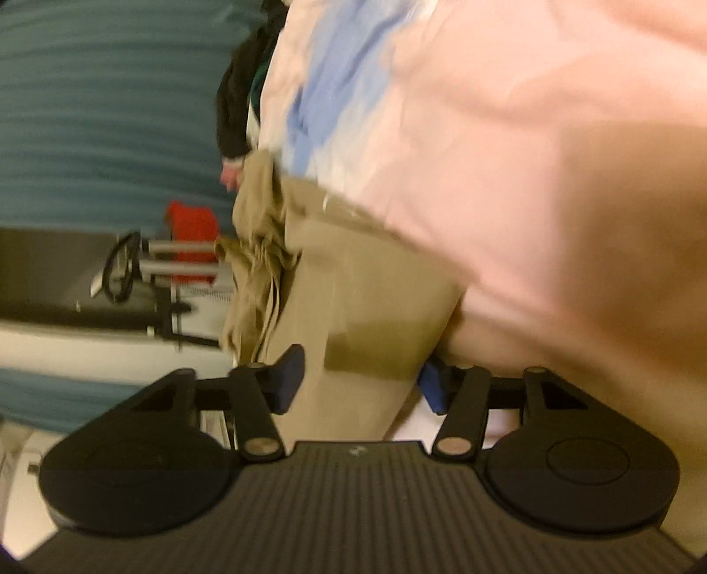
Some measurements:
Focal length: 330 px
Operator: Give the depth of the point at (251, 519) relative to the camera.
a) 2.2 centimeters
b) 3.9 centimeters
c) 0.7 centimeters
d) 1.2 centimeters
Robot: b
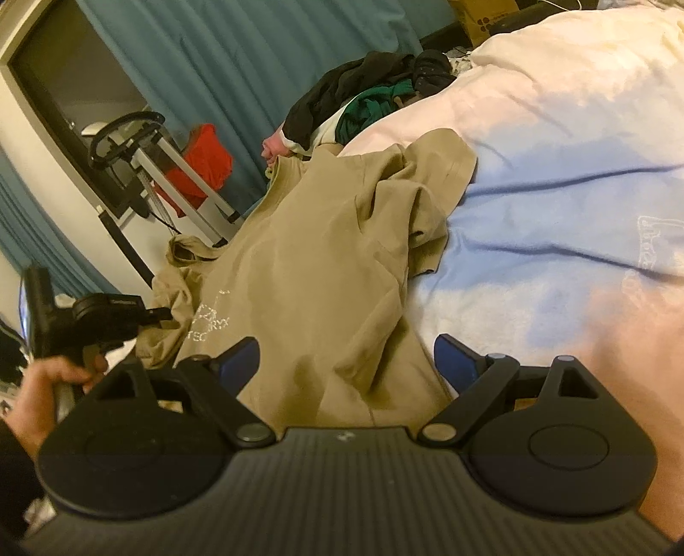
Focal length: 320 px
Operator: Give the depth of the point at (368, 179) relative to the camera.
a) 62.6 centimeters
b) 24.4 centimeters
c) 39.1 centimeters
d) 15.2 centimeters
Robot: b
